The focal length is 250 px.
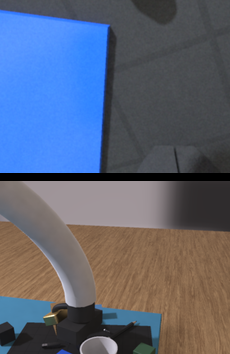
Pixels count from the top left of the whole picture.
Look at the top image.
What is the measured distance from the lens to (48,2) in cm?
6.7

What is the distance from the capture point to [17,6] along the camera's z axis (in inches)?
2.73

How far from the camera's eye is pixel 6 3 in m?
0.07

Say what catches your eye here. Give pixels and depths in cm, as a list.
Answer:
- tile (21, 105): 7.9 cm

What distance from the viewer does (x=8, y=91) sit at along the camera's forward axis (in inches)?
3.06

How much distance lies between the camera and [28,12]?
0.07 metres

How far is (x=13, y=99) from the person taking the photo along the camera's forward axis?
0.08 metres

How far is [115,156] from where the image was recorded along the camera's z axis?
0.09 metres

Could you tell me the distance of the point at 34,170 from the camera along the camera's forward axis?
90mm
